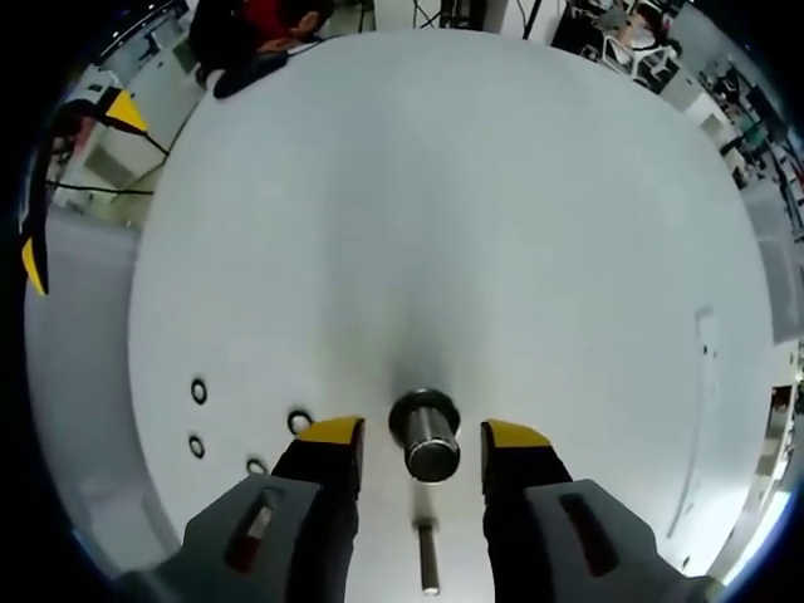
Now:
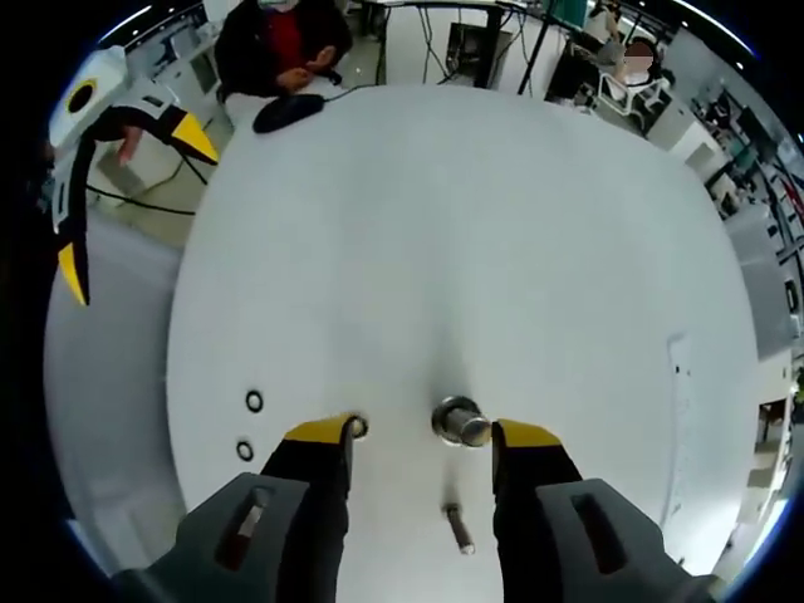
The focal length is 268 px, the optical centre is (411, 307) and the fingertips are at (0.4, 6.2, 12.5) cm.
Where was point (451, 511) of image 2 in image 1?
[423, 531]
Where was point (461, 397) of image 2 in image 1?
[438, 392]
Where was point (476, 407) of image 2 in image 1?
[458, 406]
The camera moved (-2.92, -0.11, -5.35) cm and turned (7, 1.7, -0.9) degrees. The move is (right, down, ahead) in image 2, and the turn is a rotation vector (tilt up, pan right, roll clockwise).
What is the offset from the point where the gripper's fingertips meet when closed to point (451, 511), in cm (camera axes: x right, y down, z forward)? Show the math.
Match in image 1: (423, 531)
Lens distortion: too large to triangulate
Depth ~ 15.6 cm
Right of the camera ~ 3.0 cm
Down from the camera ~ 15.4 cm
Offset = (right, down, depth) - fingertips = (3.0, 15.4, 15.6) - (0.4, 6.2, 12.5) = (2.6, 9.2, 3.1) cm
Between the fingers? no
